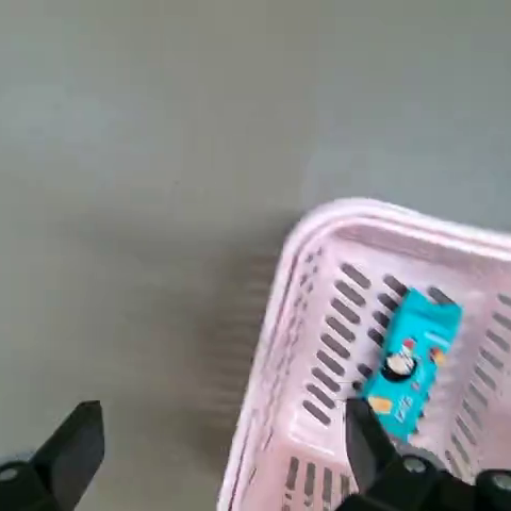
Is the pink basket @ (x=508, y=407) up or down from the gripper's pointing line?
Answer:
down
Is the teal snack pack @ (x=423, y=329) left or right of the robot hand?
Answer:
right
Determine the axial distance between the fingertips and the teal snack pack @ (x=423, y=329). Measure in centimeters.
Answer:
20.0 cm
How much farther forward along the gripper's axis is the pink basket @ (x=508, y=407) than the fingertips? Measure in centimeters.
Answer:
13.5 cm
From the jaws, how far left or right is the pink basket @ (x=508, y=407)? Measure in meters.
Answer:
0.196 m right
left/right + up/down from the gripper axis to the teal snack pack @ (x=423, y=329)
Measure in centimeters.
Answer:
15.8 cm right; 3.1 cm down
